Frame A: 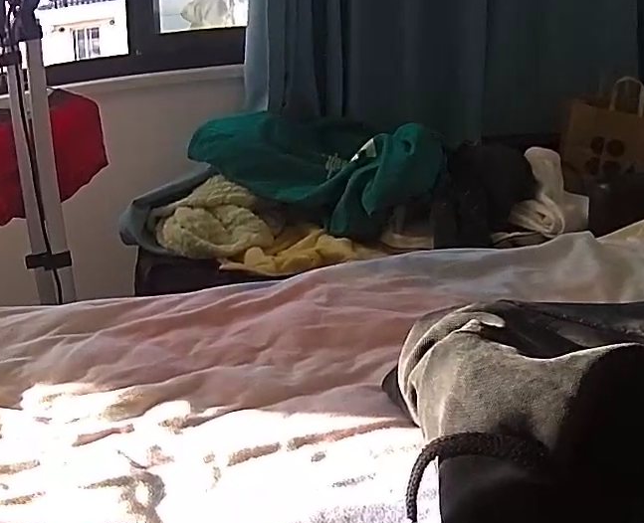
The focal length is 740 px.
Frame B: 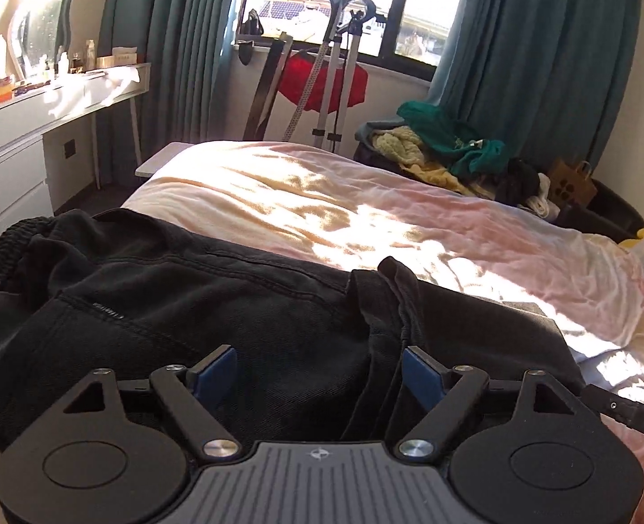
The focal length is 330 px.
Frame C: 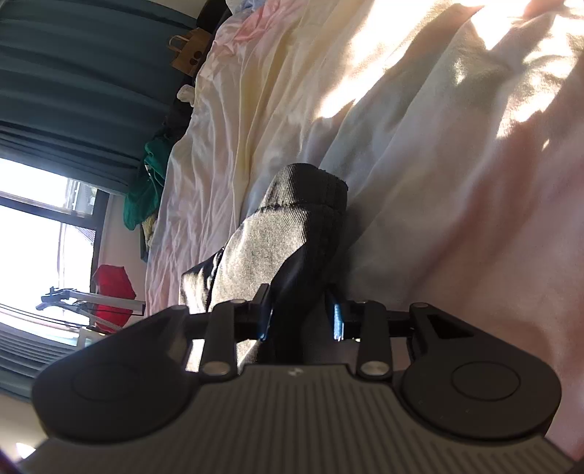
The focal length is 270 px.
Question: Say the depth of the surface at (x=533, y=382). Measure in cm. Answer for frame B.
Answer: The depth is 7.9 cm.

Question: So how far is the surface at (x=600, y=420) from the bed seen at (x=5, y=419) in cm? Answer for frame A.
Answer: ~46.9 cm

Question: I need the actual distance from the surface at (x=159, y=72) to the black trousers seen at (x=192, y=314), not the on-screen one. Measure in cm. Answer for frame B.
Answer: approx 181.9 cm

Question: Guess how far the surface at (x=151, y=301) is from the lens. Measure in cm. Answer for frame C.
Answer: Close to 56.6 cm.

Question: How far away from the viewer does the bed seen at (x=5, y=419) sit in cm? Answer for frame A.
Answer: The camera is 57.6 cm from the bed seen at (x=5, y=419).

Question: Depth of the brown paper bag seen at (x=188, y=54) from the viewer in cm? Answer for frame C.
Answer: The camera is 123.4 cm from the brown paper bag seen at (x=188, y=54).

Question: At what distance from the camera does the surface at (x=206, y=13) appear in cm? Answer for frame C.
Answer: 118.2 cm.

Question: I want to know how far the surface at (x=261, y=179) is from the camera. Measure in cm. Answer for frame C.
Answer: About 29.3 cm.

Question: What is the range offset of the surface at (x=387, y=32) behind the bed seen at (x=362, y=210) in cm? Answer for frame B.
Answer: I'd say 96.7 cm.

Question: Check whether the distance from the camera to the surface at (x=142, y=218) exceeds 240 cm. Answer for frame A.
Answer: no

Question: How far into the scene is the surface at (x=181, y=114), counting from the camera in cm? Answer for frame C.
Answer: I'd say 114.8 cm.

